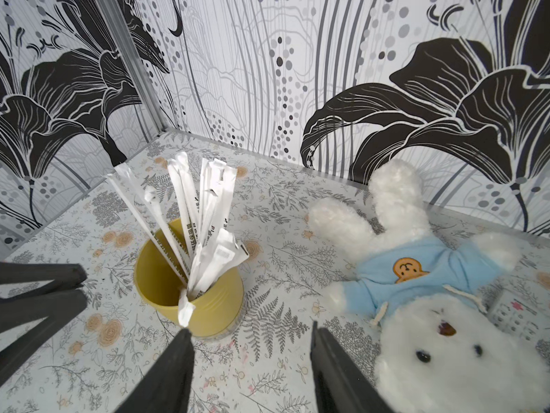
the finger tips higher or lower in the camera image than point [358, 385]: Higher
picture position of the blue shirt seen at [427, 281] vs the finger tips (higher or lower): Higher
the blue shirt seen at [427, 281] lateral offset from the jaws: 0.20 meters to the right
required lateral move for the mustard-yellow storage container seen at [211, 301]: Left
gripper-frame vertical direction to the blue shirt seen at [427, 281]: Down
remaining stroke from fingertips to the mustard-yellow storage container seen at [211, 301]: 0.12 meters
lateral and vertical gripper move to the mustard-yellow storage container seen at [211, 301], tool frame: 0.05 meters to the left and 0.11 meters down
